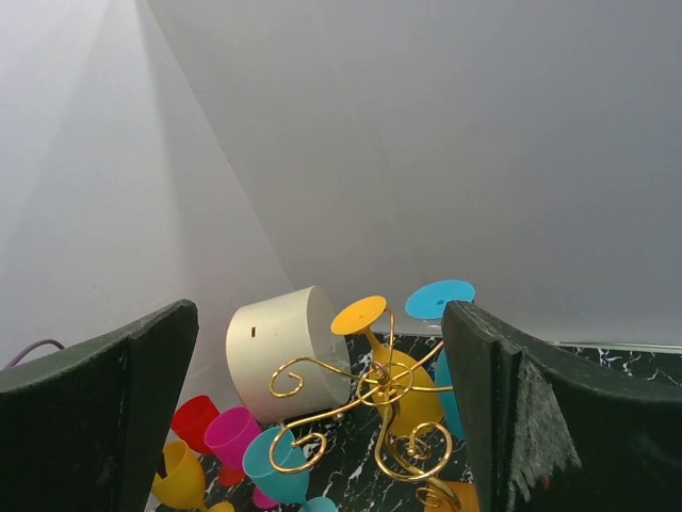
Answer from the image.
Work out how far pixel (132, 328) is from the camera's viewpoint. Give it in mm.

Depth: 109 mm.

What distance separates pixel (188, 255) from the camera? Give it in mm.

Looks like 943 mm.

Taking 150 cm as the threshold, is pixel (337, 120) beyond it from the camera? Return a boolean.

false

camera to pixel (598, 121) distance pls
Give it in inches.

It's roughly 23.4 in from the lens.

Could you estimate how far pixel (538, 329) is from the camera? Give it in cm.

It's 82.4 cm away.

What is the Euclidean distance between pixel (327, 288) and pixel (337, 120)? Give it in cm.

Around 45.2 cm.

